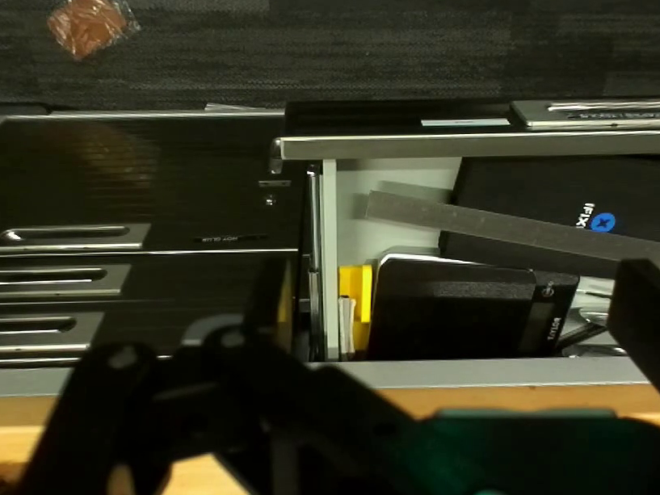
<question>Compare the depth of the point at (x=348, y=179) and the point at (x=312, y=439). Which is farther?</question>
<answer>point at (x=348, y=179)</answer>
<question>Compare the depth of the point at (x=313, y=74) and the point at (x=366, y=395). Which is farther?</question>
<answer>point at (x=313, y=74)</answer>
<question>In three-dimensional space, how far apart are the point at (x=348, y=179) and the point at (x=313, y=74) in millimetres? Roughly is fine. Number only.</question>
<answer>880</answer>
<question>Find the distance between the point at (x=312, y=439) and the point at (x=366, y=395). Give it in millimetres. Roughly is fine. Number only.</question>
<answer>10</answer>
